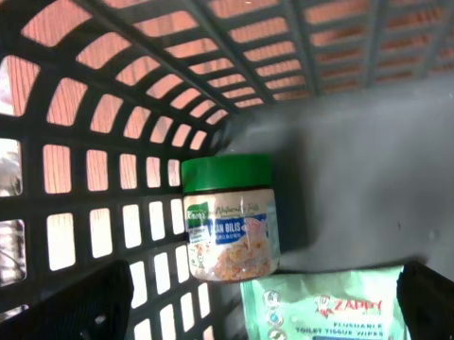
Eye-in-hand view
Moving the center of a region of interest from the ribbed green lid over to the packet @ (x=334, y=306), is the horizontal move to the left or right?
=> right
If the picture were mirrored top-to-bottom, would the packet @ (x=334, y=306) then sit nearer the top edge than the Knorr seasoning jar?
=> yes
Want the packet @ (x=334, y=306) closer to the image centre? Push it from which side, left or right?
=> right
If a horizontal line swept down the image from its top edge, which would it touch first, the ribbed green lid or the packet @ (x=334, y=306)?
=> the ribbed green lid
